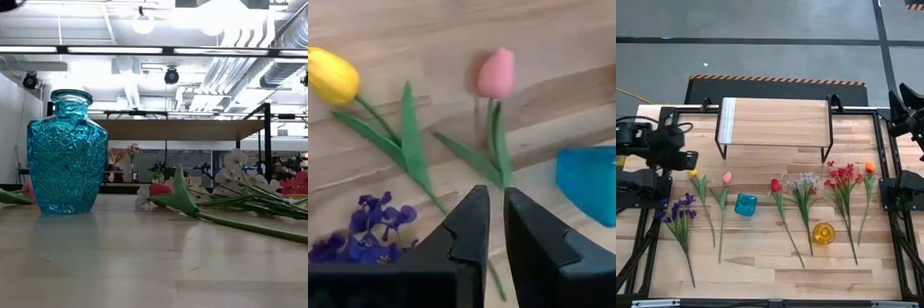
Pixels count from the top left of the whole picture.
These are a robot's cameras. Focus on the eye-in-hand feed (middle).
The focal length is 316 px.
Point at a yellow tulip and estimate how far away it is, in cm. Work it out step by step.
Position in the image: (329, 74)
Endpoints: (315, 91), (341, 59)
Apparent span = sqrt((341 - 315)^2 + (91 - 59)^2) = 41 px
True span ≈ 3.1 cm
Distance = focal length * true span / apparent span = 316 * 3.1 / 41 = 23.9 cm
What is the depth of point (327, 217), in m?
0.277
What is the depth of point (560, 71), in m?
0.333
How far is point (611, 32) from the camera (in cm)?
34.7
